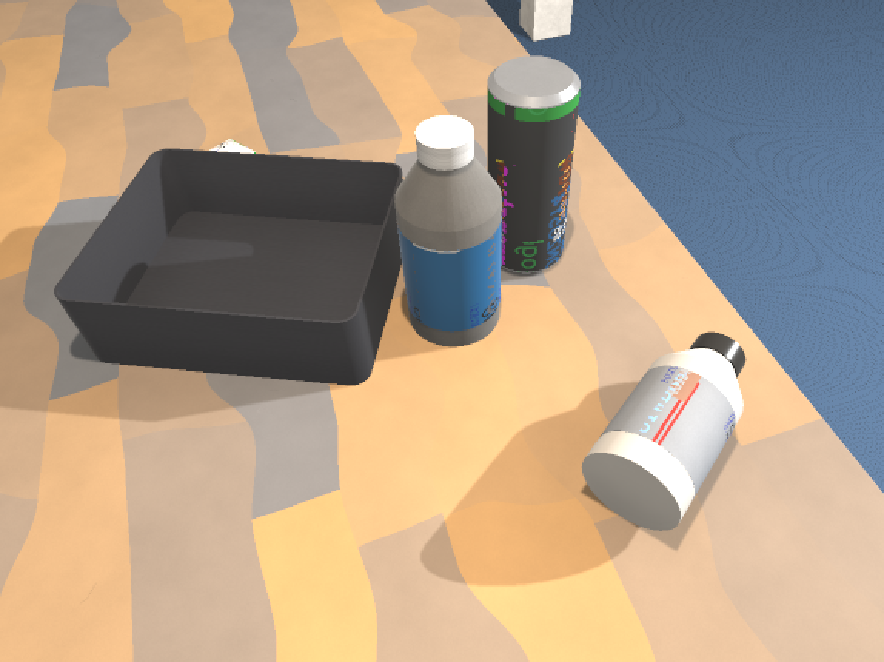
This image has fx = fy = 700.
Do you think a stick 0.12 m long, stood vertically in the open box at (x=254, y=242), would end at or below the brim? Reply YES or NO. NO.
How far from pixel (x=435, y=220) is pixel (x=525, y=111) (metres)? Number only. 0.08
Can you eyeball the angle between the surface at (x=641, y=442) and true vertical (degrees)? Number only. 81
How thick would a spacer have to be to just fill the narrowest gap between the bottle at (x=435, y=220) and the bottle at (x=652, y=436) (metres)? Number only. 0.10
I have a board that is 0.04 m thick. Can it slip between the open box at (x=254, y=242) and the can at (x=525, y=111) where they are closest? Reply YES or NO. YES.
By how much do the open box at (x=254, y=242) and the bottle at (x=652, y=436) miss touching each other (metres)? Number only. 0.14
